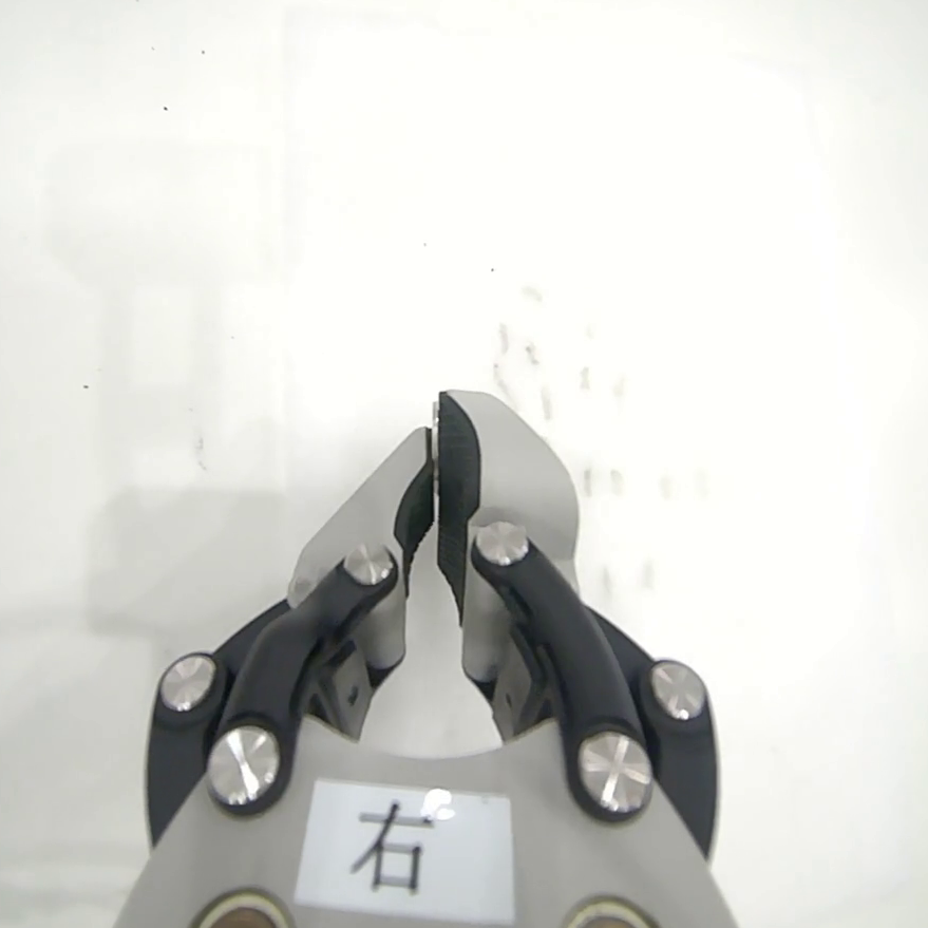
### i need the depth for the one-character label
Give it in inches.
1.9

### I'm curious how long the one-character label is. Give it in inches.
0.8

